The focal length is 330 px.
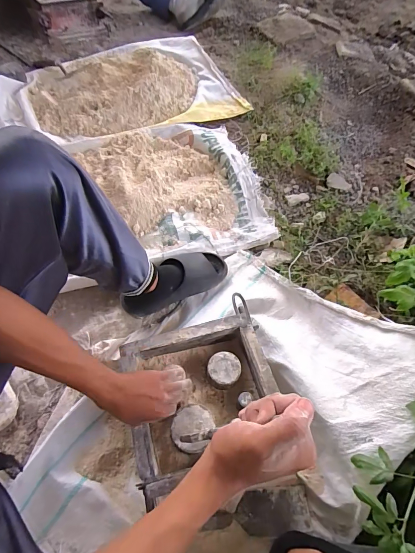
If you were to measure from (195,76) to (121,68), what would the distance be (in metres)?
0.273

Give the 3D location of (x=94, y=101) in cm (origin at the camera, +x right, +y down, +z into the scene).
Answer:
(-36.3, -55.2, 107.2)

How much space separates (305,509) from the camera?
57.3 centimetres

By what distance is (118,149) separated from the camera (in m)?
0.984

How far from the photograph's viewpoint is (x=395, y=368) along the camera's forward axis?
0.556 m

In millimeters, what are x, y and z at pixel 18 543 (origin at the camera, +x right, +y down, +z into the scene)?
(-186, 263, 312)

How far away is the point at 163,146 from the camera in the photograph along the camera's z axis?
102.6 centimetres

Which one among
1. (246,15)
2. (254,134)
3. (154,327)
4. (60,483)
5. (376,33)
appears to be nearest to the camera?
(60,483)

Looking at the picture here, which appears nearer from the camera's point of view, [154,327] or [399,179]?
[154,327]

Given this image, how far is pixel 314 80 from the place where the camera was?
120.0 cm

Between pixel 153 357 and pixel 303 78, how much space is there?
112.2 cm

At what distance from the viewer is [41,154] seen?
0.340m

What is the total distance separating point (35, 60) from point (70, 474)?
1369mm

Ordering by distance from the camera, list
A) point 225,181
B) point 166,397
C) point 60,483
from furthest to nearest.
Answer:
point 225,181 > point 60,483 > point 166,397

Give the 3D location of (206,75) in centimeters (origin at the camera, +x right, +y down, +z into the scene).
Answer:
(-1.0, -71.7, 122.7)

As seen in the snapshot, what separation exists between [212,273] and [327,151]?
0.590m

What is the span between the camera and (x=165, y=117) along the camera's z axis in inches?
43.84

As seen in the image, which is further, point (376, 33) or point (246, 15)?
point (376, 33)

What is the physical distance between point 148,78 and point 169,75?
0.102 meters

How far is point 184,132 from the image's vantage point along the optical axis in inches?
41.36

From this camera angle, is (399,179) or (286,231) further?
(399,179)

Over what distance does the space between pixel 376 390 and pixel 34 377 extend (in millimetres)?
654

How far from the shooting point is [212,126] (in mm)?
1118
